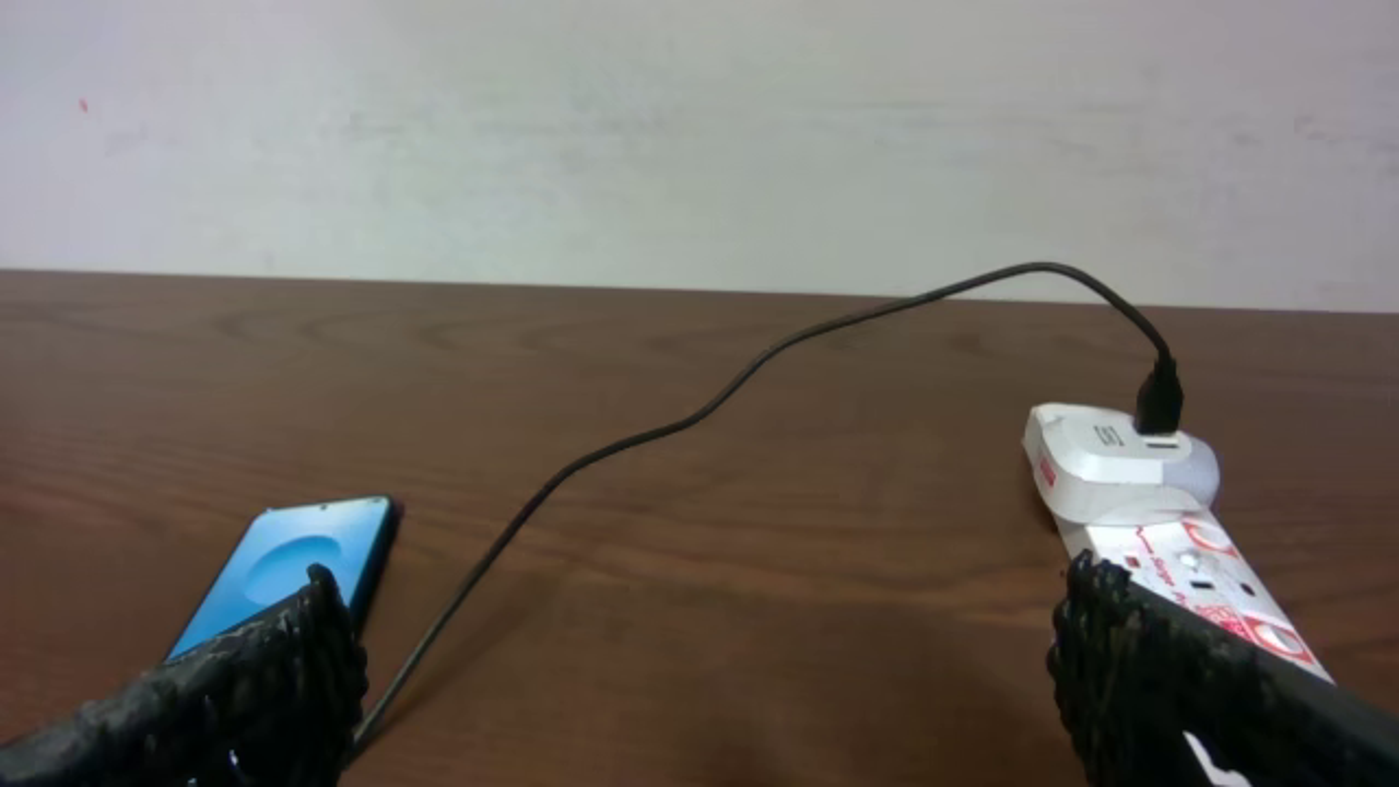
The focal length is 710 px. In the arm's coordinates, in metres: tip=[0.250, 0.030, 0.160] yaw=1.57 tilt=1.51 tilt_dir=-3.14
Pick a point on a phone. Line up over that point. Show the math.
Phone: pixel (333, 534)
Spot straight below the gripper: below the image
Offset right in the image ~ -0.192 m
Offset up in the image ~ 0.212 m
Image right, in the arm's axes = (cos(yaw), sin(yaw)) = (cos(1.57), sin(1.57)) = (0.001, 1.000)
Image up, in the arm's axes = (-sin(yaw), cos(yaw)) = (-1.000, 0.001)
Move = offset right * image right + offset up * image up = -0.192 * (0.001, 1.000) + 0.212 * (-1.000, 0.001) = (-0.212, -0.192) m
New position = tip + move = (0.250, 0.030) + (-0.212, -0.192) = (0.038, -0.162) m
Distance to move = sqrt((-0.212)**2 + (-0.192)**2) = 0.286 m
Lined up already (within 0.02 m)? 0.286 >= 0.02, so no
